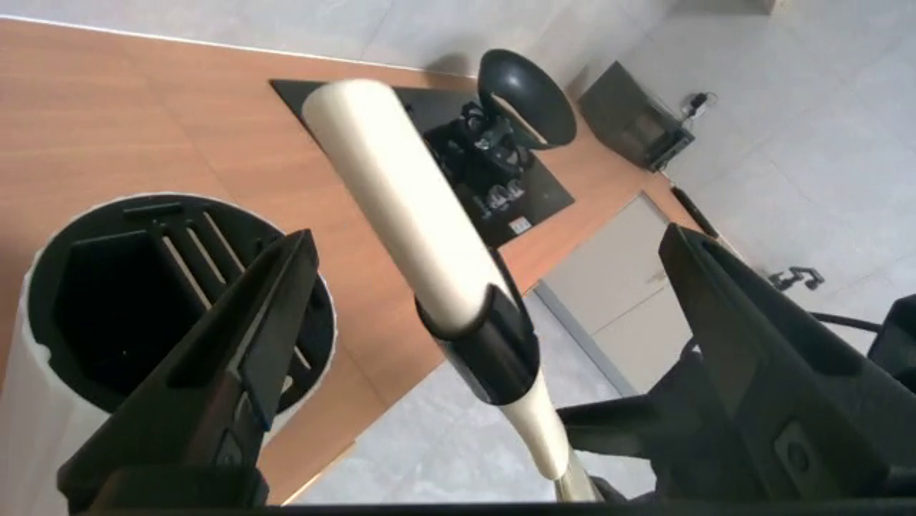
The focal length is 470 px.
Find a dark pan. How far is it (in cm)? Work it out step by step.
Position in the image: (528, 93)
Edge pixels: (482, 59), (567, 144)
Size in pixels = sqrt((567 - 482)**2 + (144 - 59)**2) = 120 px
Real size ~ 26.7 cm
Distance from the camera = focal length * real size / size in pixels = 470 * 26.7 / 120 = 104.6 cm
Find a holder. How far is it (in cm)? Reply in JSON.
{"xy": [86, 287], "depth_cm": 20.7}
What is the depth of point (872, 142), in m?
1.67
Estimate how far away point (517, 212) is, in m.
0.96
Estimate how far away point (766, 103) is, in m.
1.79
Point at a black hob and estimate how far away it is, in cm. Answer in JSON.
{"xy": [428, 116], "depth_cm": 97.0}
